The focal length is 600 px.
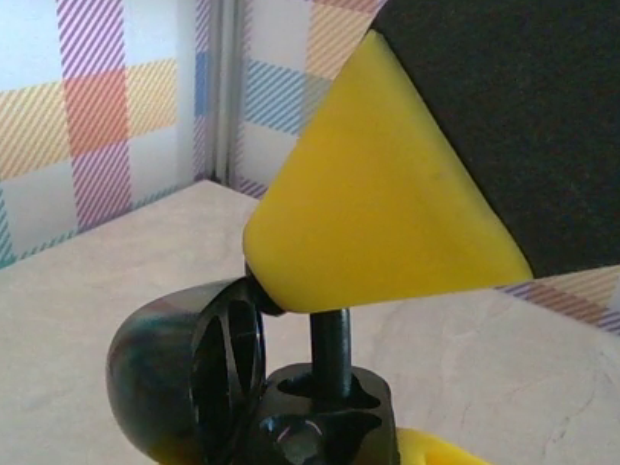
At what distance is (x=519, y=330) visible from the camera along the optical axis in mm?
611

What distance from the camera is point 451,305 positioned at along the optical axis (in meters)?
0.638

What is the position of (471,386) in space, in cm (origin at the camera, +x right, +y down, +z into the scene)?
(14.2, 13.6, 52.4)

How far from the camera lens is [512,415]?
1.633 feet

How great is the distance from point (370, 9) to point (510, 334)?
40.9 centimetres

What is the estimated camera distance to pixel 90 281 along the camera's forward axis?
600 mm

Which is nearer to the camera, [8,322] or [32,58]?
[8,322]

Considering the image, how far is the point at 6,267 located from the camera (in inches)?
23.84

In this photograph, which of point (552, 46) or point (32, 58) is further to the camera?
point (32, 58)

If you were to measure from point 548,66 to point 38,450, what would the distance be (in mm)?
443

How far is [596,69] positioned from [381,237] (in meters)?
0.030

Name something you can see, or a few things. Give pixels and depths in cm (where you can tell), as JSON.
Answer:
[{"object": "lid", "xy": [153, 378], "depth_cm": 6.5}, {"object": "black charging case", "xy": [315, 459]}, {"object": "black earbud", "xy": [332, 342], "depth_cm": 8.8}]

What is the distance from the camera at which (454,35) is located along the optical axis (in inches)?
2.61

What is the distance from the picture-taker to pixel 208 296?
0.255 feet

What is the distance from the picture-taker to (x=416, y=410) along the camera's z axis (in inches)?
19.30

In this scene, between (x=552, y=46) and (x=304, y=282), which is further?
(x=304, y=282)

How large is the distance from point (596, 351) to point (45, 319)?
531 mm

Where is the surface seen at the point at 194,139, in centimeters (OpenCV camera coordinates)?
(-16.4, -13.2, 85.8)
